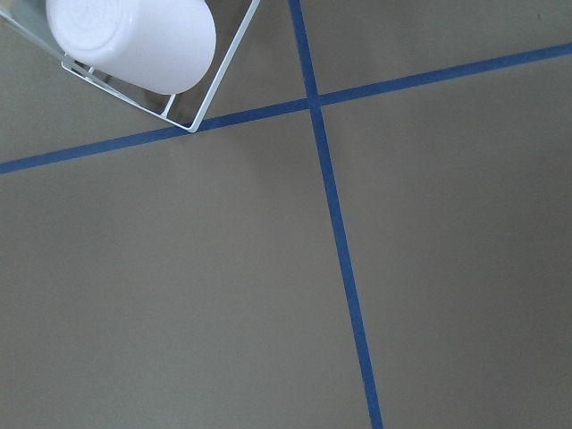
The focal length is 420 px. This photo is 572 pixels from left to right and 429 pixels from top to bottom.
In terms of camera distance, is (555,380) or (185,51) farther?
(555,380)

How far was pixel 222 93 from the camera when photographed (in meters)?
0.37

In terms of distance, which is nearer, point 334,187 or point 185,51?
point 185,51

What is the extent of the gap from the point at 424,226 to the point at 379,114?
106mm

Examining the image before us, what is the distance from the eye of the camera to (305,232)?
0.37 meters

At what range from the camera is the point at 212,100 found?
374mm

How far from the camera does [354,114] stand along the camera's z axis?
0.37 metres

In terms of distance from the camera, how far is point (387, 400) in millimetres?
369

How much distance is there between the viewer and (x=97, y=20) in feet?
0.71

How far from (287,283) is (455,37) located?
26.1 cm

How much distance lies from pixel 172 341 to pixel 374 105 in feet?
0.92

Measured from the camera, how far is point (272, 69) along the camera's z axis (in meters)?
0.37

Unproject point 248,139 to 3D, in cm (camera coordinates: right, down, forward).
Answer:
(-3.4, -6.9, 37.3)

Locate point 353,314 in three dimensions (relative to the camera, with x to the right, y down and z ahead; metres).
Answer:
(0.060, 0.086, 0.370)

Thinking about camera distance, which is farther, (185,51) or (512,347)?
(512,347)

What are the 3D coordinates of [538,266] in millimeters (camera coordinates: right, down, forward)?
(219, 43, 360)

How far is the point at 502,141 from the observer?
14.19 inches

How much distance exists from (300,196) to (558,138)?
8.97 inches

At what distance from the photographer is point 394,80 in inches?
14.37

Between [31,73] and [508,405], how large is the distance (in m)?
0.52

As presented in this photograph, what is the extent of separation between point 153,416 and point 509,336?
1.073 ft
